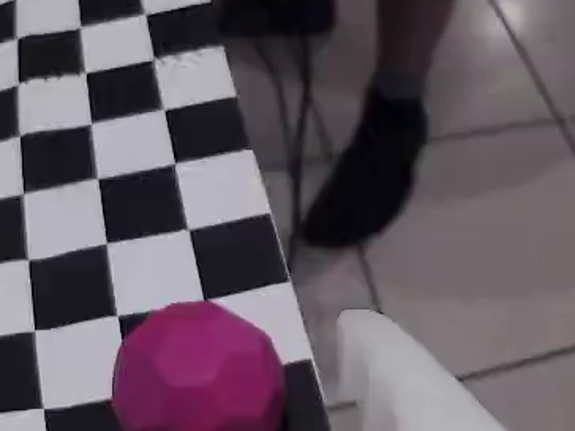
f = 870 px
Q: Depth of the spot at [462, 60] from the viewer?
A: 1.117m
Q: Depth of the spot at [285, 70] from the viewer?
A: 1.127m
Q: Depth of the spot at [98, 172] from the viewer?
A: 0.219m
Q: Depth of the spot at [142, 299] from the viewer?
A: 0.198m
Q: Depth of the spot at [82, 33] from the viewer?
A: 0.250m
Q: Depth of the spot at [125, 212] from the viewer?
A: 0.212m
